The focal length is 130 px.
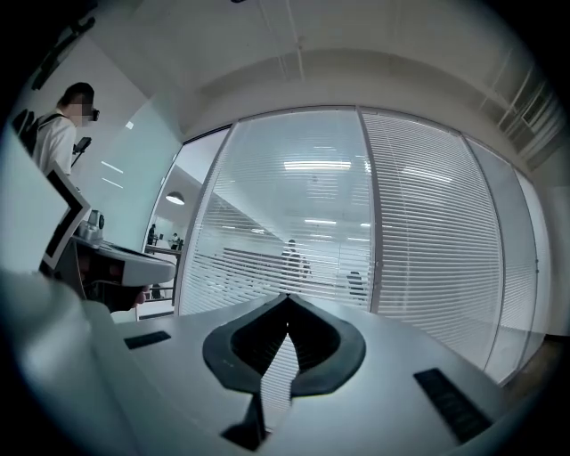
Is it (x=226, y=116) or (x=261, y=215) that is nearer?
(x=261, y=215)

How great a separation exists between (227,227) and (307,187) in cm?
46.1

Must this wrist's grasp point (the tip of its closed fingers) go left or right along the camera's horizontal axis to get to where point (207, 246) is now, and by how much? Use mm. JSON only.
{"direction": "left", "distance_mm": 437}

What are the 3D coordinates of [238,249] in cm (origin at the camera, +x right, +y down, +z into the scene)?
(-23.3, 11.4, 63.3)

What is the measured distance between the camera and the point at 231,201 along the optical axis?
72.4 centimetres

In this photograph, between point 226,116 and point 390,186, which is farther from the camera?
point 226,116

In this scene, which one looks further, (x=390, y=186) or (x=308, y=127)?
(x=308, y=127)

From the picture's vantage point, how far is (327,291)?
48.3 centimetres

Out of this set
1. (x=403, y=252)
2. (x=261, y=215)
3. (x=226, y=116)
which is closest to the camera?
(x=403, y=252)

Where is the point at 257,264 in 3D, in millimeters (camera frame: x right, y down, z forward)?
(-127, 170, 588)

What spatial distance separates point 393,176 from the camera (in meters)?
0.520

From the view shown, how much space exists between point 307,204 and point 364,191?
0.877 ft

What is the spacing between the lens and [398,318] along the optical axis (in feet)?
1.144

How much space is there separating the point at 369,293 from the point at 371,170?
0.544 metres

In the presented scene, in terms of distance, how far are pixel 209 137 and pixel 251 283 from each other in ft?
4.822

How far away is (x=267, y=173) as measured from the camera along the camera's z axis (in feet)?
2.331

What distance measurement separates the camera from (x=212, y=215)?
2.423 feet

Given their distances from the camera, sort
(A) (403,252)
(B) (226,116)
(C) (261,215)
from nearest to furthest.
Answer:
(A) (403,252) → (C) (261,215) → (B) (226,116)

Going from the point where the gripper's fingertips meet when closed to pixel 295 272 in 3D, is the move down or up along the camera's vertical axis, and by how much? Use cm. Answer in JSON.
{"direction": "down", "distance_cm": 13.5}

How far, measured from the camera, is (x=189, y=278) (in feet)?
2.207

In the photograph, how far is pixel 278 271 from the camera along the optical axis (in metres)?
0.556

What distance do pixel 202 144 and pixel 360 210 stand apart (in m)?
1.578

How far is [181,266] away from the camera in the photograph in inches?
27.46

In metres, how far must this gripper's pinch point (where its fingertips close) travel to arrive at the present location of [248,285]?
0.536

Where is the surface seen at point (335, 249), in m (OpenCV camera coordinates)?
(0.199, 0.094, 0.520)

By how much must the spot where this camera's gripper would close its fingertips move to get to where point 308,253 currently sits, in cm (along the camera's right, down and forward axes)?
(10.0, 5.8, 43.8)

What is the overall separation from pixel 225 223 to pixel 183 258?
1.223 feet
